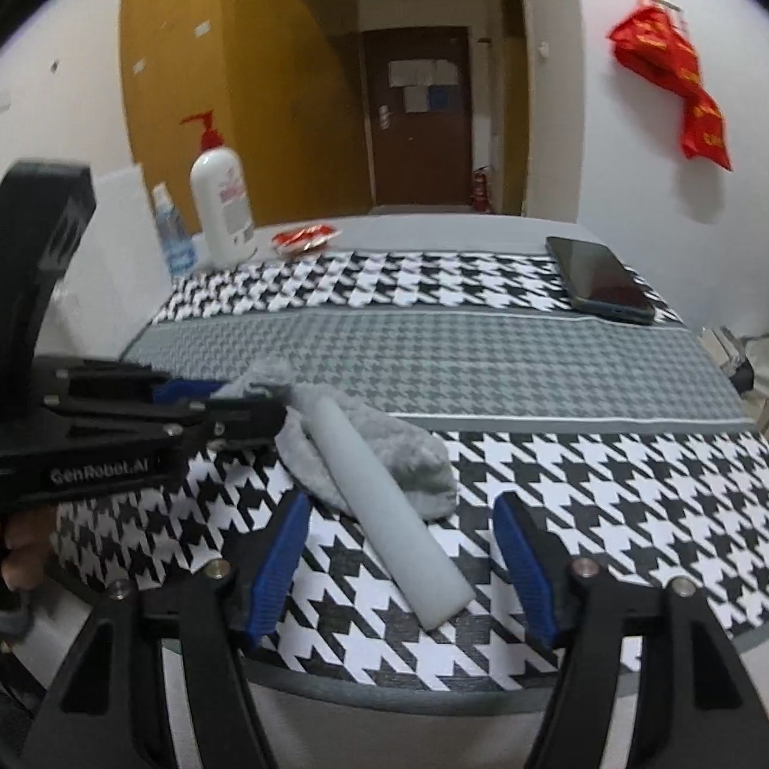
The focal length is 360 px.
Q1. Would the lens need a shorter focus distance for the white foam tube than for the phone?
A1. yes

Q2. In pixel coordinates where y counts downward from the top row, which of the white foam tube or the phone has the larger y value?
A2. the white foam tube

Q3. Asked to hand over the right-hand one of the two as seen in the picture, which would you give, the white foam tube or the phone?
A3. the phone

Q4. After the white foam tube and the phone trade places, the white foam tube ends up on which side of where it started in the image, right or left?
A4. right

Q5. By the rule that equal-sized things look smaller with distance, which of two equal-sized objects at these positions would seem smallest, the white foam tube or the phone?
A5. the phone

